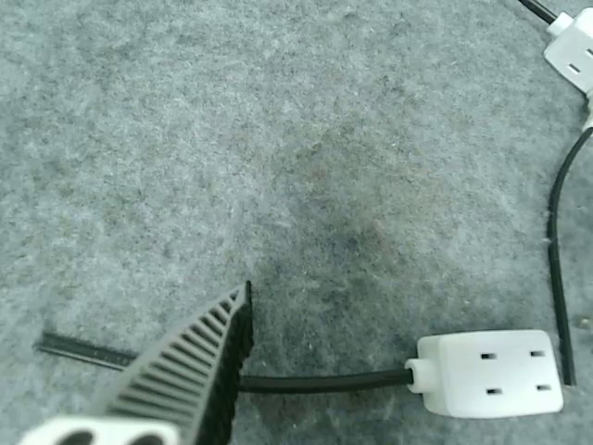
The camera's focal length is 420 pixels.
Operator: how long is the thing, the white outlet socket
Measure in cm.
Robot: 5.6 cm
